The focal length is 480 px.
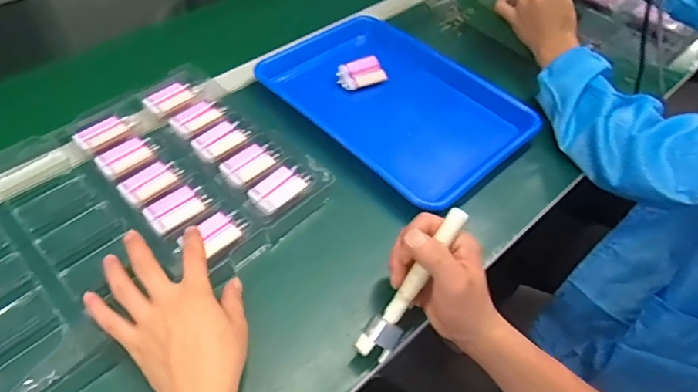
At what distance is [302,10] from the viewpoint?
156.7cm

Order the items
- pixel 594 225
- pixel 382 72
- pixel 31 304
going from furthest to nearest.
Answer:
pixel 594 225 > pixel 382 72 > pixel 31 304

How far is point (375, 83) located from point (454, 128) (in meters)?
0.129

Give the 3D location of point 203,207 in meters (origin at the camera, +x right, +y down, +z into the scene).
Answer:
(-0.163, 0.013, 0.512)

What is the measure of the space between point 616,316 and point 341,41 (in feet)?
1.983

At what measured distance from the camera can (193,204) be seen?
1.680 feet

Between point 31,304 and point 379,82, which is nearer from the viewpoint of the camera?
point 31,304

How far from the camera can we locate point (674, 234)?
28.06 inches

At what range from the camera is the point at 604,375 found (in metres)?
0.852

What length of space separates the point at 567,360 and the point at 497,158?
0.475 m

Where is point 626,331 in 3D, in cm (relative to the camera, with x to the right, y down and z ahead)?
(41.6, 20.6, 80.3)

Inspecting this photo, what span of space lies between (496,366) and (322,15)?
4.373ft

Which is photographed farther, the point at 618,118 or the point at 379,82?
the point at 379,82

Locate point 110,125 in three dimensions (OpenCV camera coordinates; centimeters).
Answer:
(-30.1, -8.9, 56.2)

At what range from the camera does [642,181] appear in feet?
1.883

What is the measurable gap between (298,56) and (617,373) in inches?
27.87

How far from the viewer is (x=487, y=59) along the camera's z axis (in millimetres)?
844

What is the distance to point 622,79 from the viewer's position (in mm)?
804

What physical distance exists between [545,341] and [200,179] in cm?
75.2

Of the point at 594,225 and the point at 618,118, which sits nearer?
the point at 618,118

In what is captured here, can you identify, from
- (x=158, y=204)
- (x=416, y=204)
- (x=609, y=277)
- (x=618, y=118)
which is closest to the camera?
(x=158, y=204)

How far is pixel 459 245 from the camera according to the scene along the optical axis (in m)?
0.447

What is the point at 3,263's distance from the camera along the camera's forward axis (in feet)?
1.439
